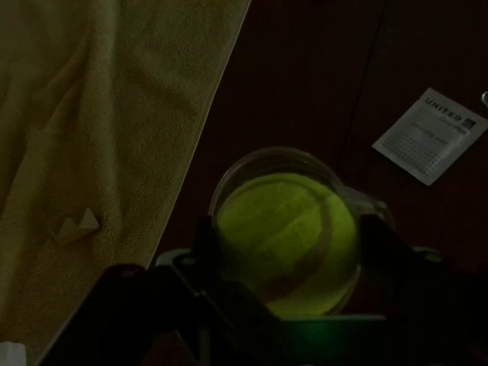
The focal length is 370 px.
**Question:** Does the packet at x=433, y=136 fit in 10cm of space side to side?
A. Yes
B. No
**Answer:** A. Yes

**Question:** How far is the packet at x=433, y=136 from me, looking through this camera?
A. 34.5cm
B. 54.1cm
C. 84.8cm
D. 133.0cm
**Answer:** A. 34.5cm

